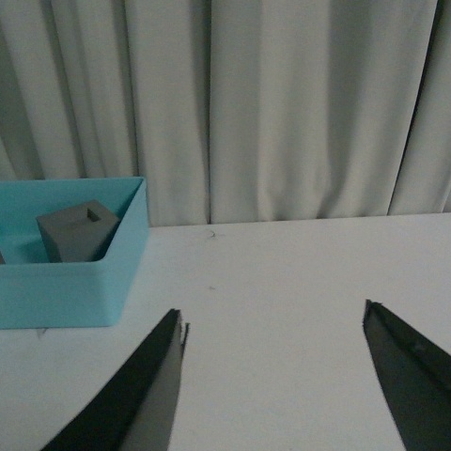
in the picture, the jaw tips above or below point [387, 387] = above
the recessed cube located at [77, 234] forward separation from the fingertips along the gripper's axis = 0.342m
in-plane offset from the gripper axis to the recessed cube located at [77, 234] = 0.204m to the left / 0.179m down
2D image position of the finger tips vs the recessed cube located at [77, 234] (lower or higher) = lower
